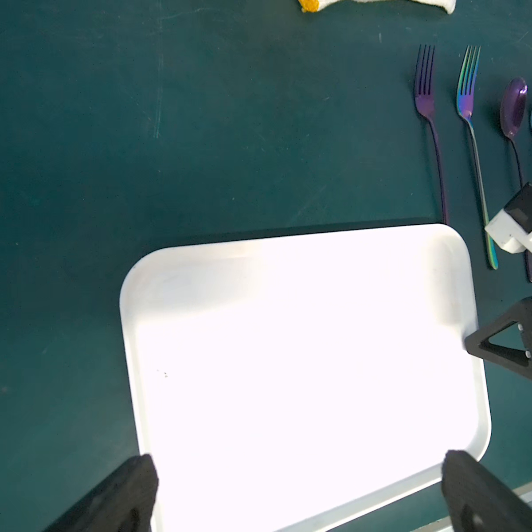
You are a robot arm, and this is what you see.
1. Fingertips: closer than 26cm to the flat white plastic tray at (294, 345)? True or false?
True
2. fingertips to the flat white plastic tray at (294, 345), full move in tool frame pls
Left: 0.4cm; down: 6.4cm; forward: 13.7cm
